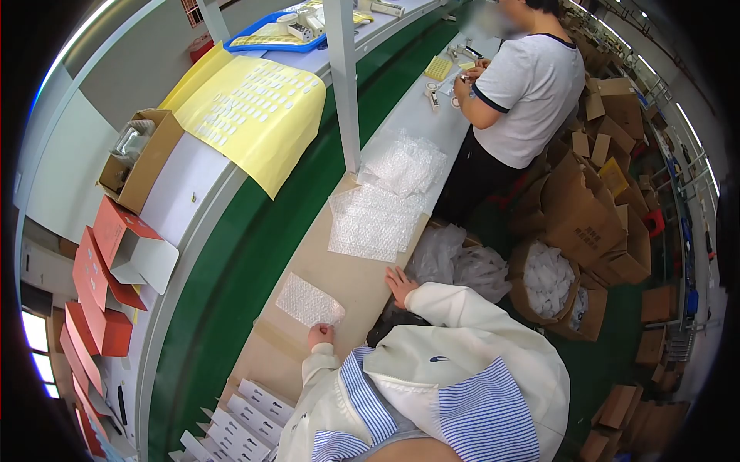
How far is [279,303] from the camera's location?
69.0 centimetres

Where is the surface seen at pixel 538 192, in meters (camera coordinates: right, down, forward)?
(1.080, -0.270, 1.279)

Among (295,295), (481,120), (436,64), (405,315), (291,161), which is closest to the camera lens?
(291,161)

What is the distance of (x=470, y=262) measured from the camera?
1152 millimetres

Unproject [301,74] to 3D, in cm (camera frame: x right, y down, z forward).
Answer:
(-14.8, -31.9, 37.9)

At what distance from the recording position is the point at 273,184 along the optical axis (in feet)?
1.28

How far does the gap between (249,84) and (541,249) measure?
1684mm

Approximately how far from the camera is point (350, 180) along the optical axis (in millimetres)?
821

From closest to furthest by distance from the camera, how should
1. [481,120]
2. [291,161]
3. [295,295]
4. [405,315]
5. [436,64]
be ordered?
[291,161] → [405,315] → [481,120] → [295,295] → [436,64]

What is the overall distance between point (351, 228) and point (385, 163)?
24.8cm

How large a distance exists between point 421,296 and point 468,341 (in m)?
0.28

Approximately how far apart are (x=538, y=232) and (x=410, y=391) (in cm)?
143.3

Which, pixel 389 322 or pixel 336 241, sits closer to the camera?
pixel 389 322

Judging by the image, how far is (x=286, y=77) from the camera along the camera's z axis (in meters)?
0.38

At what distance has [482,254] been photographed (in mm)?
1139

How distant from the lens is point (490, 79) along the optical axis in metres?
0.45

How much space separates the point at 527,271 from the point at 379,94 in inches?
53.29

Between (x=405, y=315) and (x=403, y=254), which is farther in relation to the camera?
(x=403, y=254)

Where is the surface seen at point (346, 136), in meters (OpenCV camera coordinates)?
(-0.085, -0.281, 0.648)

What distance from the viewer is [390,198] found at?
30.74 inches

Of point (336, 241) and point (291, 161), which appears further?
point (336, 241)

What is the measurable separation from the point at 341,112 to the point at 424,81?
0.74 meters

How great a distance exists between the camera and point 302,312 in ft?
2.26
